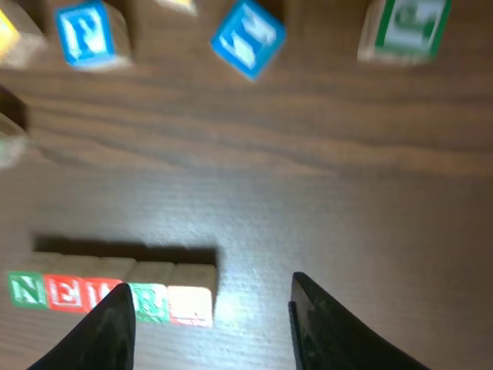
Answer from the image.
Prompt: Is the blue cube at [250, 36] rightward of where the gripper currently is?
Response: yes

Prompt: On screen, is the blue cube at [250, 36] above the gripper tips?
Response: yes

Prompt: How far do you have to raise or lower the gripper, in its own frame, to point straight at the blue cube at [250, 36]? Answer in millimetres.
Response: up 69

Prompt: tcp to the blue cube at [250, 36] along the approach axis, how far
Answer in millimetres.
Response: 119

